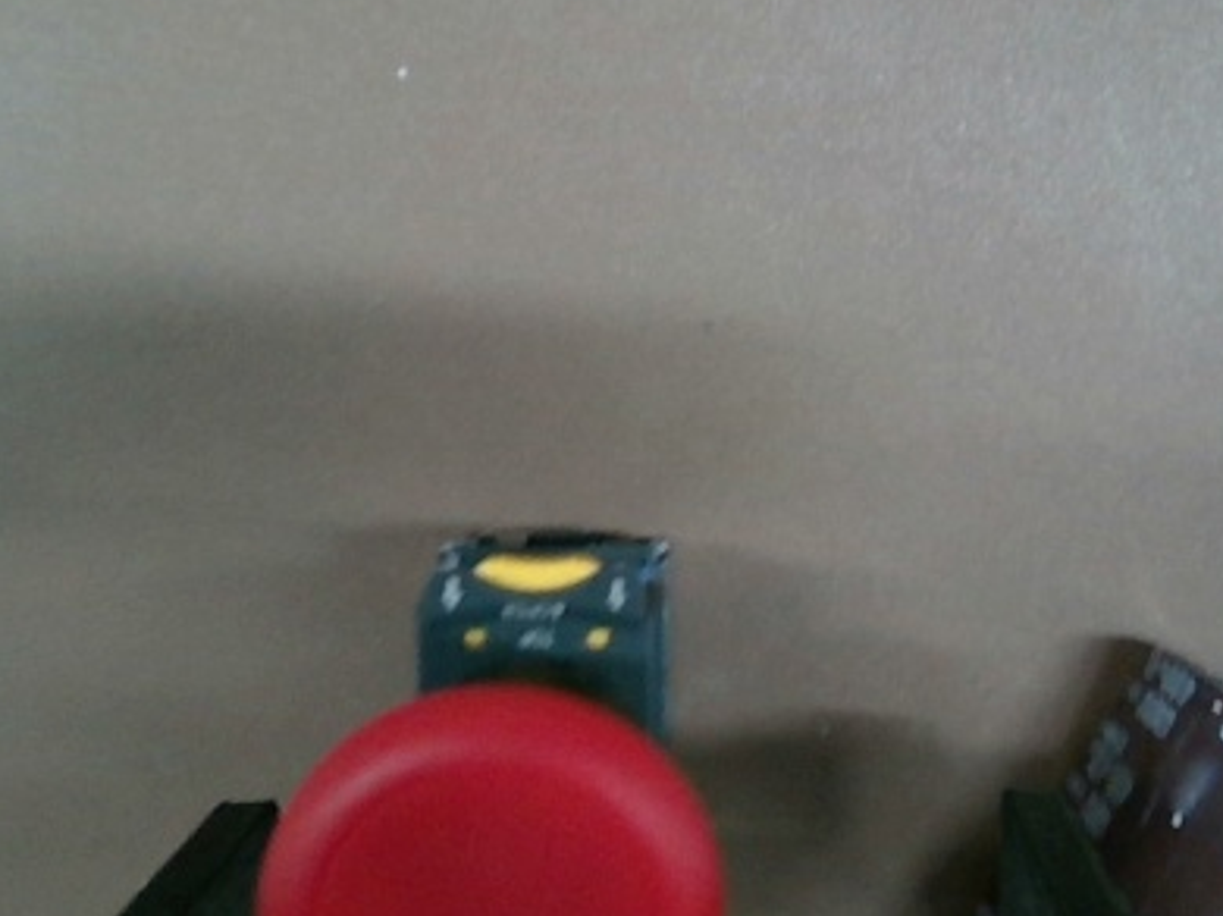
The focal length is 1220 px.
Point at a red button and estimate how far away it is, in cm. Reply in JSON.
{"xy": [490, 895], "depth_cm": 9.7}
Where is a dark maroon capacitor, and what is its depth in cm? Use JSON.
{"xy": [1218, 776], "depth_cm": 15.7}
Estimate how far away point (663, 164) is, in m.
0.168
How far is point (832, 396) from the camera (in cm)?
17.3
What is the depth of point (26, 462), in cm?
16.7
